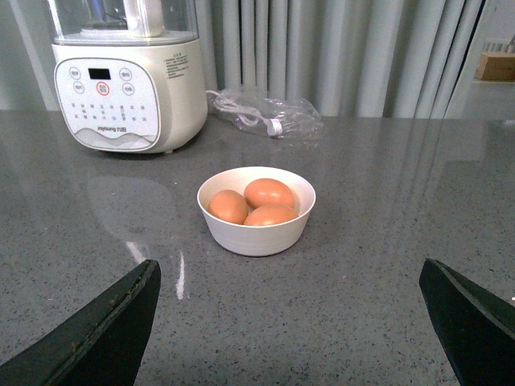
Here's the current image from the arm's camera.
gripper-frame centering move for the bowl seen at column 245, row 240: 0.8 inches left and 4.3 inches down.
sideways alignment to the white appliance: 7.1 inches left.
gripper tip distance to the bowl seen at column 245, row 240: 7.6 inches.
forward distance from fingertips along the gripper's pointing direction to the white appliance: 14.7 inches.
